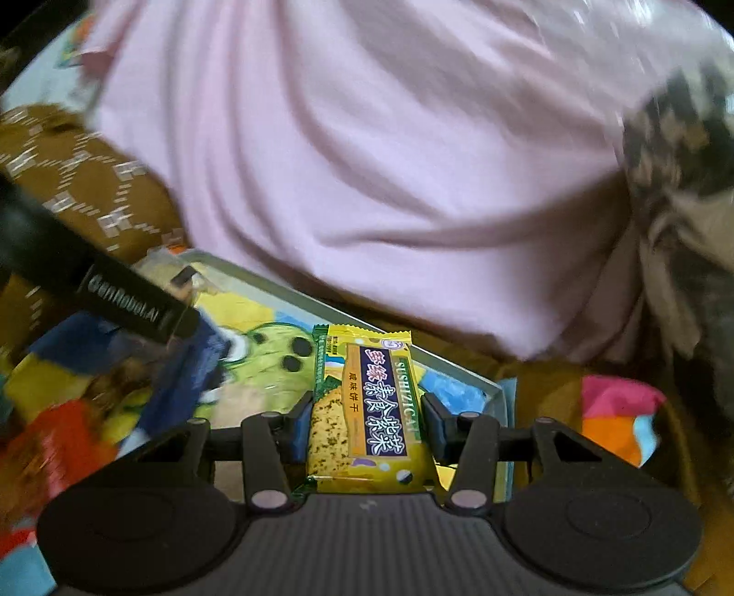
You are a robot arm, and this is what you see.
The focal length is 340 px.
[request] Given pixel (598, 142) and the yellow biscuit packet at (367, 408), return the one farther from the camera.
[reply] Pixel (598, 142).
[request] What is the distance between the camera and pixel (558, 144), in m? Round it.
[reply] 0.35 meters.
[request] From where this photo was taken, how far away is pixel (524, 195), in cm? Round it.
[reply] 35 centimeters.
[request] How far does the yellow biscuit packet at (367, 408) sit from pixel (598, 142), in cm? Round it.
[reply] 45 centimeters.
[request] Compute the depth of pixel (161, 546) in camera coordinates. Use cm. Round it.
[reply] 4 centimeters.
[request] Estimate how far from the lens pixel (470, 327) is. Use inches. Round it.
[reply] 14 inches.
